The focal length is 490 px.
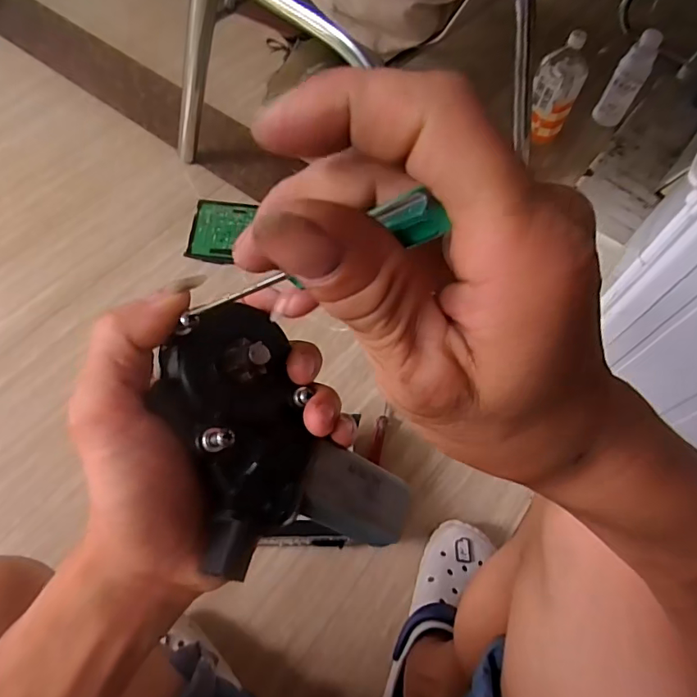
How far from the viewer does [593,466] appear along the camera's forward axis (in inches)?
6.04

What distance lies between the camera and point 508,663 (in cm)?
33.3

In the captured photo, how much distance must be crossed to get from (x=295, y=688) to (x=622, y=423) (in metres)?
0.62

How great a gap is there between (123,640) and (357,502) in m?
0.11

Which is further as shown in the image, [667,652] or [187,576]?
[667,652]

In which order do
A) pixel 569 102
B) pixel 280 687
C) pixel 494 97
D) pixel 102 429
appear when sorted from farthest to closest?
pixel 494 97
pixel 569 102
pixel 280 687
pixel 102 429

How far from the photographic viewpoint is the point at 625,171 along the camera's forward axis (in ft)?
2.91

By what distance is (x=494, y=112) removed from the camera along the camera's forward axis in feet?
3.67

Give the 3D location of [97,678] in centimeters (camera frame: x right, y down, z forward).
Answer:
(-10.3, 13.5, 20.2)

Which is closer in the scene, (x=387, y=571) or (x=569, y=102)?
(x=387, y=571)

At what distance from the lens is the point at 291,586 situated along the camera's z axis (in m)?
0.66

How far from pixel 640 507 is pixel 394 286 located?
115 mm

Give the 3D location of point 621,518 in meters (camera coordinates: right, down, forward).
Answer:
(0.088, 0.055, 0.159)

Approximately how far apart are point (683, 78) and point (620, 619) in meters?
1.16

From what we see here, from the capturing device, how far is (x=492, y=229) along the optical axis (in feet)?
0.34

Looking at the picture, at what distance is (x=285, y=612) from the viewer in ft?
2.12

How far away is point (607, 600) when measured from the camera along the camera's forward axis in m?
0.26

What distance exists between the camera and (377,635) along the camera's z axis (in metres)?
0.64

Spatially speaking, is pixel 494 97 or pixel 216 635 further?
pixel 494 97

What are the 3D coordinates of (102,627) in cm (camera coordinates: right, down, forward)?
(-9.9, 11.2, 19.9)

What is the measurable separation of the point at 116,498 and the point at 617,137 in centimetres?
103.9

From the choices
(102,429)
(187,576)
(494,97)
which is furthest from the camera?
(494,97)

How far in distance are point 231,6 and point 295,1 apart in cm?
14.4
